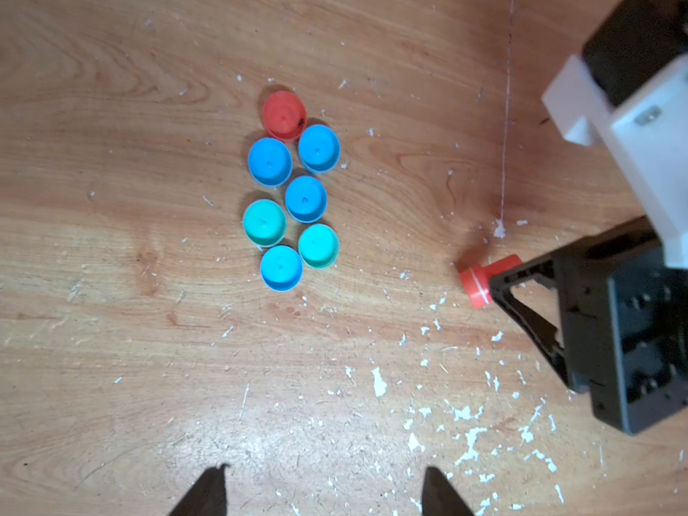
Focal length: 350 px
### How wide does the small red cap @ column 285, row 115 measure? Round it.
3 centimeters

